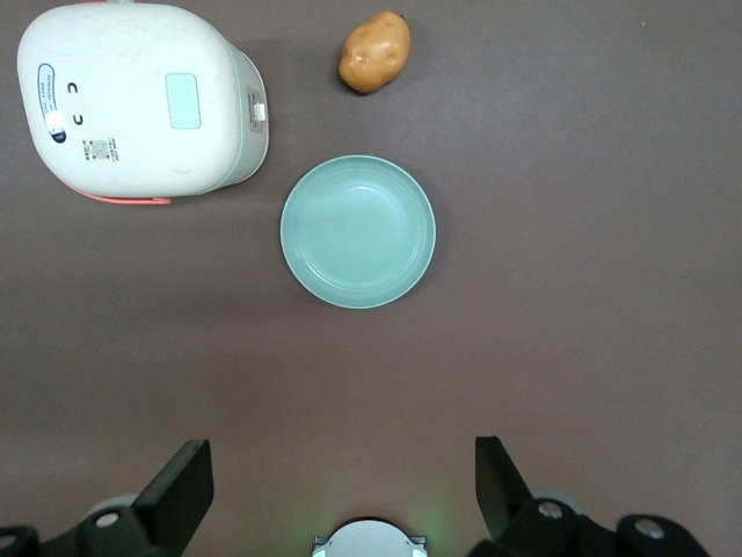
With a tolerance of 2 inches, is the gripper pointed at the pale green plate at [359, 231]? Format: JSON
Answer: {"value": false}
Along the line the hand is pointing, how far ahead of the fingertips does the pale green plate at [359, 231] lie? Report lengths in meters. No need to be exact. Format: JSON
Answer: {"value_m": 0.44}
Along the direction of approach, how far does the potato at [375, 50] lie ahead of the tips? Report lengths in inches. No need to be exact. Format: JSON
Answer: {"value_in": 14}
